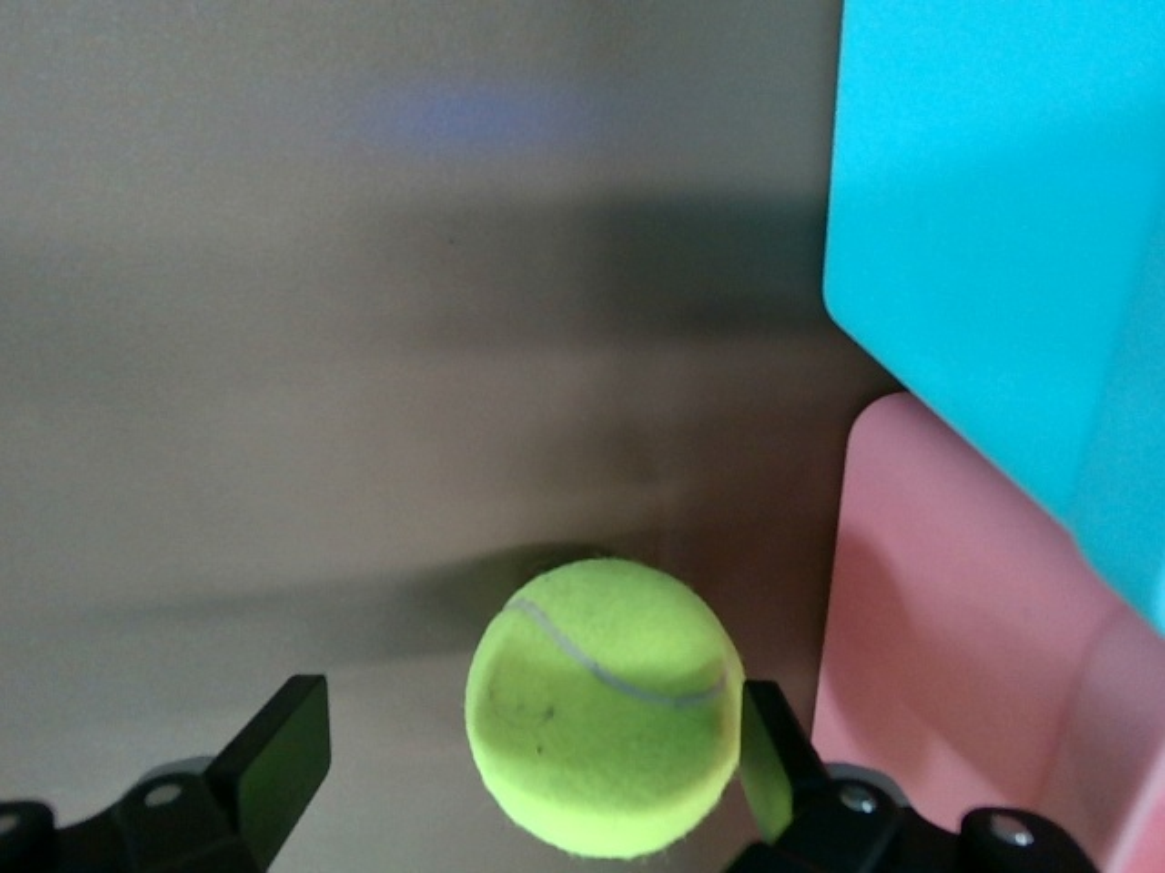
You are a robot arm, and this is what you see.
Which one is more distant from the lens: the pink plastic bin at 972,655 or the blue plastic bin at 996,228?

The pink plastic bin

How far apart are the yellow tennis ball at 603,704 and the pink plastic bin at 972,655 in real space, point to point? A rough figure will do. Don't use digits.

Seventy-three millimetres

